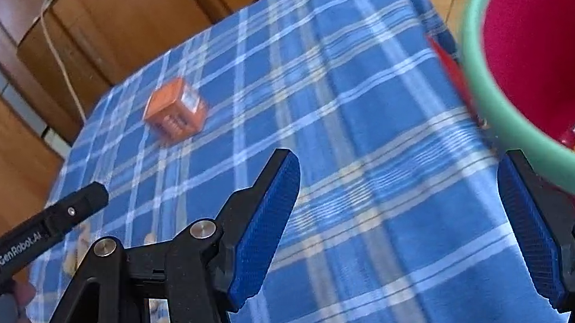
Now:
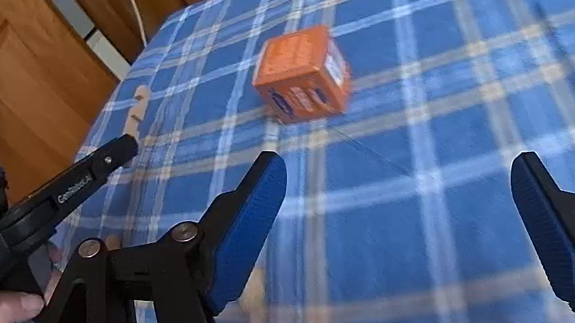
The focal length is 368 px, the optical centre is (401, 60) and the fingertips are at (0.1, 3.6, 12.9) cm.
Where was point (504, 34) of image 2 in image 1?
[295, 58]
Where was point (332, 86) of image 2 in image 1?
[189, 113]
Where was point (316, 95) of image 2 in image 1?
[180, 120]
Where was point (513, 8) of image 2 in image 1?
[304, 39]
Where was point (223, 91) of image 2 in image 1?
[137, 138]
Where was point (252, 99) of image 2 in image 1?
[151, 137]
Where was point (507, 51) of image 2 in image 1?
[294, 68]
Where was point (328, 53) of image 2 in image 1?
[184, 92]
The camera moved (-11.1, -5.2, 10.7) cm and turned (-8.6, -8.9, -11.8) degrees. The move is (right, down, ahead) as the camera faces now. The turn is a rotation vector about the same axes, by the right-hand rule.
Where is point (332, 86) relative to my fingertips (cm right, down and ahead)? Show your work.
In image 1: (189, 113)
Lens distortion: too large to triangulate
Estimated depth: about 22.5 cm
Right of the camera = (x - centre x) * depth / focal length = (332 - 401) * 22.5 / 368 = -4.2 cm
Down from the camera = (y - centre y) * depth / focal length = (86 - 60) * 22.5 / 368 = 1.6 cm
Offset = (right, down, depth) - fingertips = (-4.2, 1.6, 22.5) - (0.1, 3.6, 12.9) = (-4.3, -2.0, 9.6) cm
Between the fingers? no
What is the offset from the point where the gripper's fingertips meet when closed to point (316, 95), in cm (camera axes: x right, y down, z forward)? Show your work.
In image 1: (180, 120)
Lens distortion: noticeable, but triangulation still works here
Without the rotation = (180, 120) rotated by (8.6, 8.9, 11.8) degrees = (251, 25)
Shift in y = 25 - 95 = -70 px
Pixels from centre = 25 - 60 = -35 px
Depth = (focal length * move down - pixels from centre * move ahead) / shift = (368 * (-5.2) - (-35) * 10.7) / (-70) = (-1913.6 - (-374.5)) / (-70) = -1539.1 / (-70) = 22.0 cm
Right of the camera = (x - centre x) * depth / focal length = (316 - 401) * 22.0 / 368 = -5.1 cm
Down from the camera = (y - centre y) * depth / focal length = (95 - 60) * 22.0 / 368 = 2.1 cm
Offset = (right, down, depth) - fingertips = (-5.1, 2.1, 22.0) - (0.1, 3.6, 12.9) = (-5.2, -1.5, 9.1) cm
Between the fingers? no
